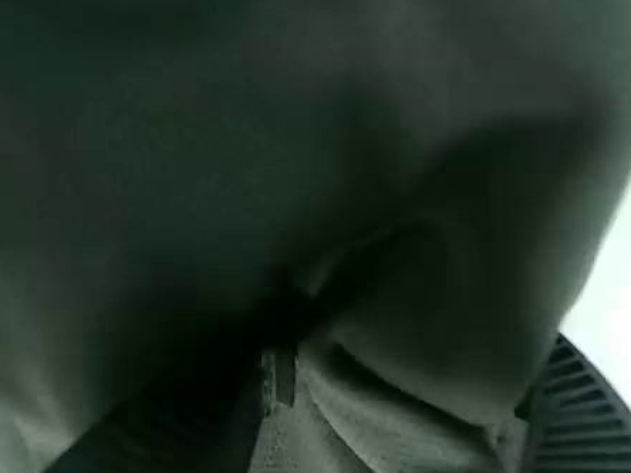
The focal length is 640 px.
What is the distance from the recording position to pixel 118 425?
95 millimetres

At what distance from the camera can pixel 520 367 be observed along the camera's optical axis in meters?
0.112

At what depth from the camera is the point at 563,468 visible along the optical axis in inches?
3.35

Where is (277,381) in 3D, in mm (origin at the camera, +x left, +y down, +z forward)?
(7, 28, 124)

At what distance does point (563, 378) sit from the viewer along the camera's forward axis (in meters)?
0.104

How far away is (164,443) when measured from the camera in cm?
9.2

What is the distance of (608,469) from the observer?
84 millimetres

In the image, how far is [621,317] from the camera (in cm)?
11.8

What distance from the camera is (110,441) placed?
92 mm

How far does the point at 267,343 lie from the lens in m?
0.125
